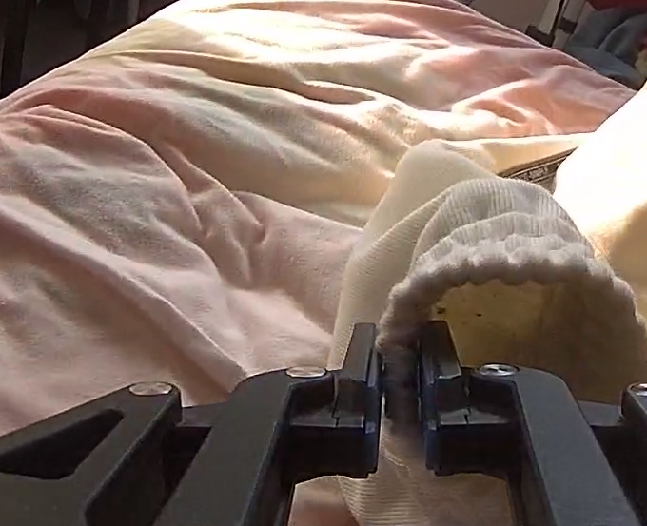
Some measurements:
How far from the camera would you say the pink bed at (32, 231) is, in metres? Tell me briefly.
That's 0.281 m.
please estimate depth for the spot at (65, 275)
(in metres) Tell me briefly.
That's 0.276 m.
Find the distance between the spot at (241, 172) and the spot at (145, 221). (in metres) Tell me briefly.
Approximately 0.074 m.
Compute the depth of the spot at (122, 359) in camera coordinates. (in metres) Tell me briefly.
0.257 m.
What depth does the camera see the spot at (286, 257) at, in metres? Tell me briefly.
I'd say 0.338 m.
